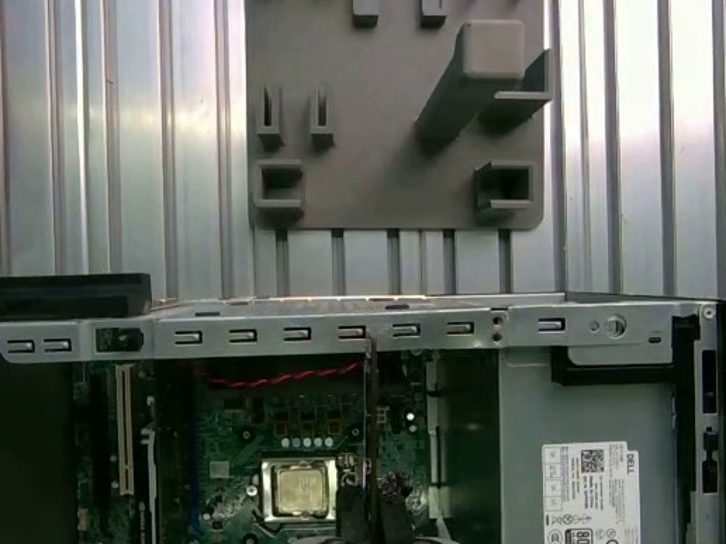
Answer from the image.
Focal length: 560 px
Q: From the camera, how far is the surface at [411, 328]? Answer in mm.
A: 227 mm.
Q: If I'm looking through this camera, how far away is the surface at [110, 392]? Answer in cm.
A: 36.7 cm.
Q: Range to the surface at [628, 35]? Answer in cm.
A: 41.0 cm.
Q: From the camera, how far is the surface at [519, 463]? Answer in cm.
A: 24.3 cm.
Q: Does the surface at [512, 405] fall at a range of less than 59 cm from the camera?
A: Yes.
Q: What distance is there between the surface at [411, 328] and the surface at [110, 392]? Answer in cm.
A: 24.5 cm.
